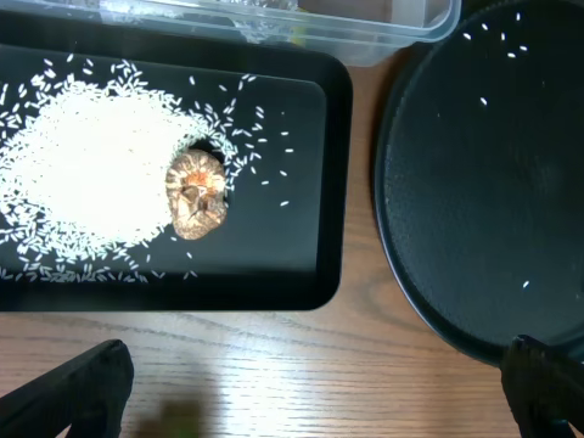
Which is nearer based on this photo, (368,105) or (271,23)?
(271,23)

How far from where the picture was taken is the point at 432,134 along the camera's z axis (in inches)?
13.14

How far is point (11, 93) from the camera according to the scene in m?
0.286

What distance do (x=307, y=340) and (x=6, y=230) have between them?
24.0 centimetres

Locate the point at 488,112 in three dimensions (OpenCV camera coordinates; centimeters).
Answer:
(17.5, -9.5, 34.0)

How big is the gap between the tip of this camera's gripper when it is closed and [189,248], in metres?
0.235

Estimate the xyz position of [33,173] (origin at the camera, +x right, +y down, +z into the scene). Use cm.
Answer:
(-18.4, -3.3, 29.2)

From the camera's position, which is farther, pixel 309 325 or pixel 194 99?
pixel 309 325

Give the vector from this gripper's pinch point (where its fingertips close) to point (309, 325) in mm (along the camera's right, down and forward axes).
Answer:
(10, 57, 241)

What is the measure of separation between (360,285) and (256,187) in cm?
12.2

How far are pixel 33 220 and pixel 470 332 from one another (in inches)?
14.70

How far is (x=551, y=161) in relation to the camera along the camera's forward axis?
13.94 inches

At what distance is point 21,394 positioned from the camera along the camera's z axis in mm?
68

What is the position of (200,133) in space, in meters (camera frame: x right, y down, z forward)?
(-0.069, -0.065, 0.306)

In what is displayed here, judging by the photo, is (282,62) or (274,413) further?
(274,413)

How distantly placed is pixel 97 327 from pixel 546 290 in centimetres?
40.0

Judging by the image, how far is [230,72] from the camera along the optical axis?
305 millimetres

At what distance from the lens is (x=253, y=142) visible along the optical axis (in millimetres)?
313

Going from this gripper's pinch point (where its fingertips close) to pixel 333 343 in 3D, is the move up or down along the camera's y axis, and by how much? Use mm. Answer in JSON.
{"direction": "down", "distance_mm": 74}

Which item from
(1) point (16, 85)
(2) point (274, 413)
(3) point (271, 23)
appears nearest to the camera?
(3) point (271, 23)

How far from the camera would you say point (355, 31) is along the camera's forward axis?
0.227m

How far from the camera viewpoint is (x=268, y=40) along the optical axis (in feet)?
0.879

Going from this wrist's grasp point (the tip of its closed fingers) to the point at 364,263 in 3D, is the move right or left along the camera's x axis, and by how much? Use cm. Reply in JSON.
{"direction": "right", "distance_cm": 5.7}

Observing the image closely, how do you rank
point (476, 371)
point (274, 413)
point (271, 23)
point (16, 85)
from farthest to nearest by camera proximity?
point (476, 371) > point (274, 413) > point (16, 85) > point (271, 23)

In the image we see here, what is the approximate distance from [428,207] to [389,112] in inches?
3.51

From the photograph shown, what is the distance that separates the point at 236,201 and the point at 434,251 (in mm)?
179

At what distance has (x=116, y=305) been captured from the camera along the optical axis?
29.1cm
